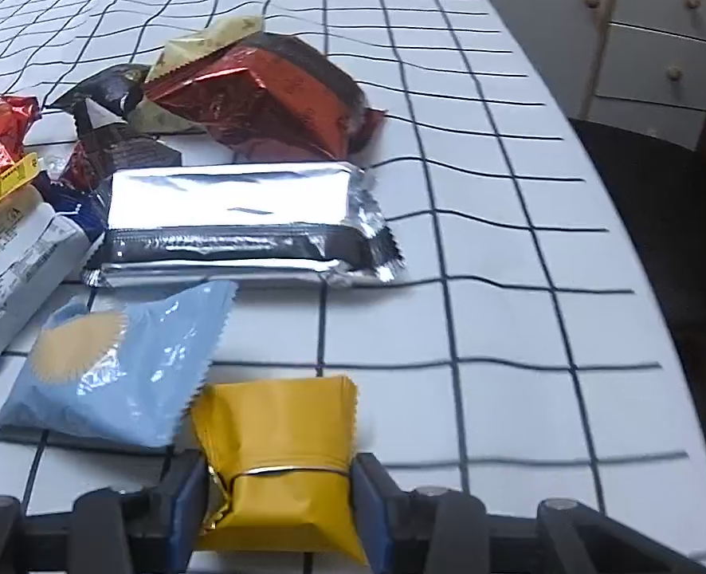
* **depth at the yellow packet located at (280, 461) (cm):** 13.3
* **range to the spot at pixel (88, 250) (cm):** 22.9
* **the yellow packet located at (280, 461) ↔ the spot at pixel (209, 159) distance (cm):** 20.1
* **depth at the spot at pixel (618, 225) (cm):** 26.5
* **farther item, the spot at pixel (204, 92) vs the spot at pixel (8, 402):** spot at pixel (204, 92)
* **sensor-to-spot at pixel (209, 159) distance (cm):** 29.3
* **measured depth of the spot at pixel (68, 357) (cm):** 16.9
